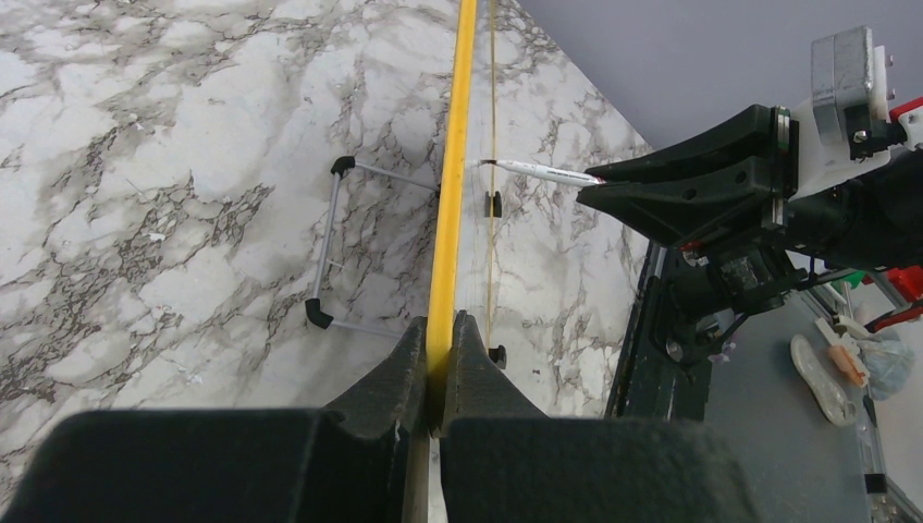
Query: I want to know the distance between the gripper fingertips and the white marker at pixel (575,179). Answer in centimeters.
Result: 22.9 cm.
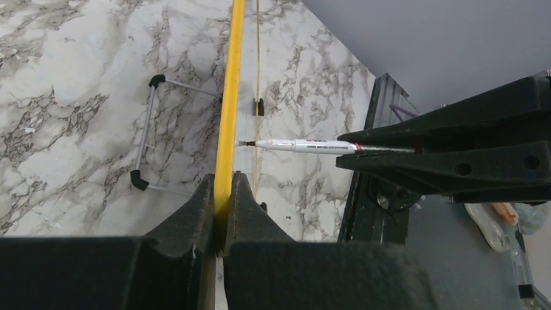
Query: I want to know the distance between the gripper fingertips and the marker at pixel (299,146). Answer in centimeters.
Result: 9.9 cm.
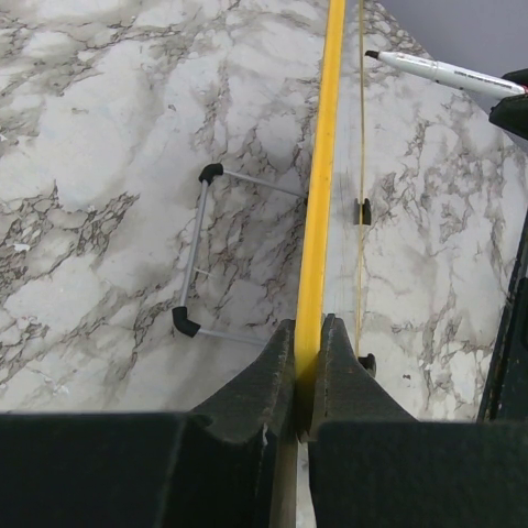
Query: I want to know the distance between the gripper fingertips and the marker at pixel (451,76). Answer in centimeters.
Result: 15.4 cm.
